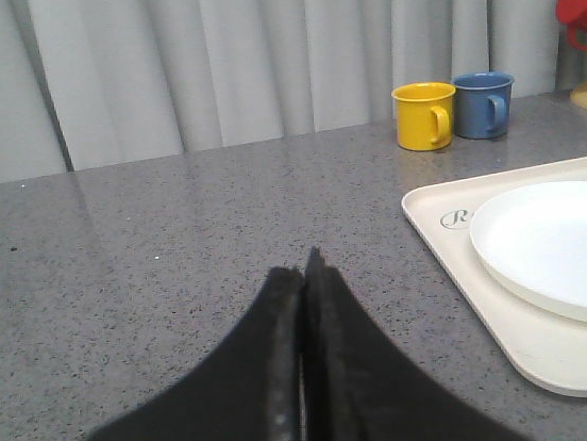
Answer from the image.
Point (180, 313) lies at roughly 16.4 inches from the camera.
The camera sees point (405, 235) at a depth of 18.5 inches.
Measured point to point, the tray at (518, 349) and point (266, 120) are 19.7 inches apart.
